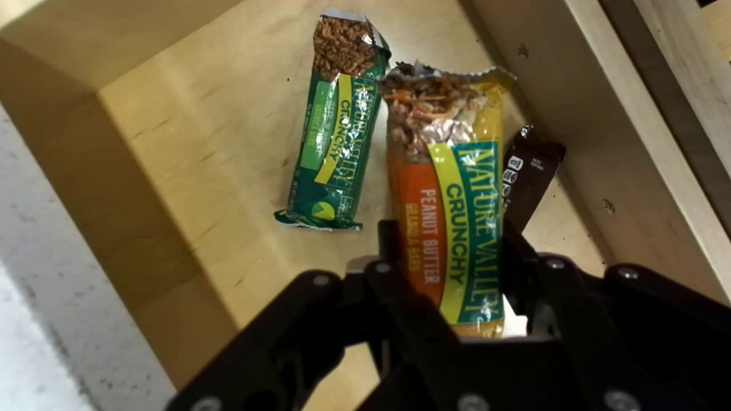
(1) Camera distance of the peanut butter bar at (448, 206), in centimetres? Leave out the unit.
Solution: 14.8
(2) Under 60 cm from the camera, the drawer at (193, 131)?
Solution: Yes
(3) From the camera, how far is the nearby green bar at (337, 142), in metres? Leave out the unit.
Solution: 0.248
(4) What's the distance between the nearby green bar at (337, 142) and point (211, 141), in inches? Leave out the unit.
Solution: 3.5
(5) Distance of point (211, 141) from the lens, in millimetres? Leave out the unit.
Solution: 275
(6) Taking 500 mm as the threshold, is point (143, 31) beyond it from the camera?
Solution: No
